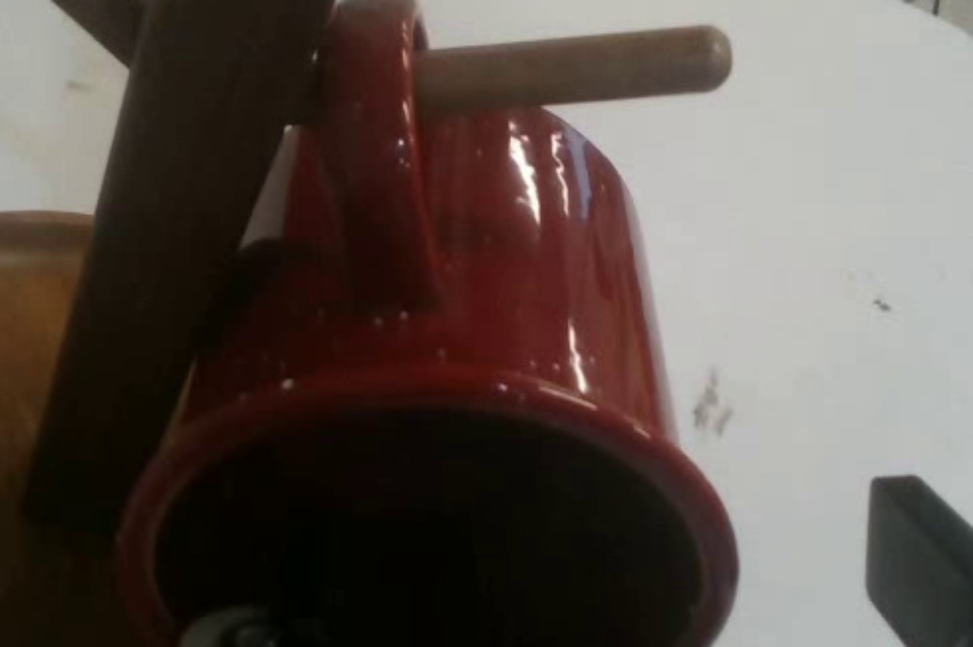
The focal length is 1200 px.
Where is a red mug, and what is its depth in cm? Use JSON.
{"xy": [421, 459], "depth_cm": 23.1}
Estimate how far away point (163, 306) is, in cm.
20.4
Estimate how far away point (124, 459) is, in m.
0.241
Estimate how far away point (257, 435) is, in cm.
17.7
